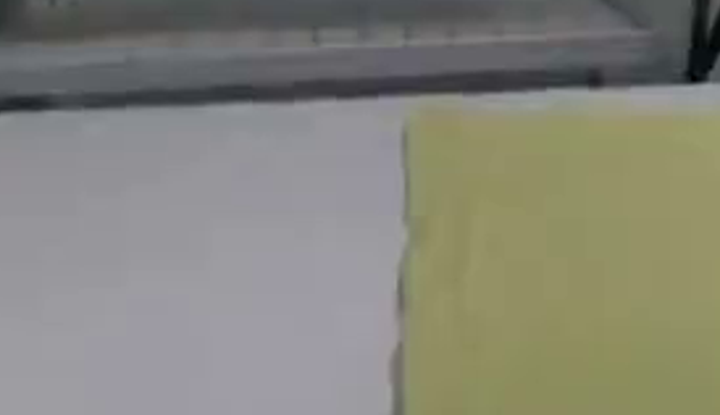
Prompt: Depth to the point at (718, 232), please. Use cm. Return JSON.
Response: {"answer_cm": 40.6}

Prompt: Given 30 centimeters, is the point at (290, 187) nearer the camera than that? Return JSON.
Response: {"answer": false}

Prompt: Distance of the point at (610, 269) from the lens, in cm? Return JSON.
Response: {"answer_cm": 37.5}

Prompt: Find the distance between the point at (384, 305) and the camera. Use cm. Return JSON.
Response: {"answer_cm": 36.3}

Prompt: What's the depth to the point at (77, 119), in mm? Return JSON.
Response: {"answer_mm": 641}

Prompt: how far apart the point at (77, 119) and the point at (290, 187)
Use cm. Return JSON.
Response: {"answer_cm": 22.2}

